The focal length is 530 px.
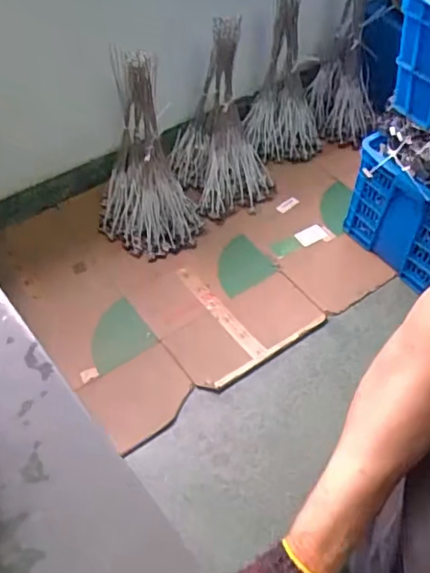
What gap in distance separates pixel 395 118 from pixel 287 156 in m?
0.639

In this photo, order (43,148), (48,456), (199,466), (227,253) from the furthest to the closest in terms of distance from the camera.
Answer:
(43,148)
(227,253)
(199,466)
(48,456)

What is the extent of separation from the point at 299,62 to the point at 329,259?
28.65 inches

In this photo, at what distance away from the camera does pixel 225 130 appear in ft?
6.156

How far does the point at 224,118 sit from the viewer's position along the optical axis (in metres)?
1.823

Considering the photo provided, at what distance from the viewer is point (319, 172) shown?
2033 mm

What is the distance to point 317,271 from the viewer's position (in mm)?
1690

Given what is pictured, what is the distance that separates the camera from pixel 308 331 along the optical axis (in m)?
1.570

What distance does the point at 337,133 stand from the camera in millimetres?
2120

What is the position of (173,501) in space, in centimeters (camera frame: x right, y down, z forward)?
(-9.8, 51.0, 125.0)

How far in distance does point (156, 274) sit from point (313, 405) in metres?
0.639

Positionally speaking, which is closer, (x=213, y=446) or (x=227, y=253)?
(x=213, y=446)

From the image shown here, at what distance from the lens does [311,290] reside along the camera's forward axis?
1.662 meters

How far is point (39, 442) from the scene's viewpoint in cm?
57.2

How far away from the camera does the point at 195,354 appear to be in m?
1.543

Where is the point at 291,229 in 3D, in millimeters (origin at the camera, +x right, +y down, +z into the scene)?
(276, -206, 1926)

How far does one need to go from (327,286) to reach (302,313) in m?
0.128

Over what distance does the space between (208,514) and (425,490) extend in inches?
37.30

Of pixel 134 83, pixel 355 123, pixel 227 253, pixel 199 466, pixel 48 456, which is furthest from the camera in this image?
pixel 355 123

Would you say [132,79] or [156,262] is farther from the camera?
[156,262]

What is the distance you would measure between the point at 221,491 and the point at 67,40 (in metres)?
1.272

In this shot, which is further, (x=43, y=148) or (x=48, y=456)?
(x=43, y=148)

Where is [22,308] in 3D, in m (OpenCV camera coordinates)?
(-0.583, 0.068, 1.619)
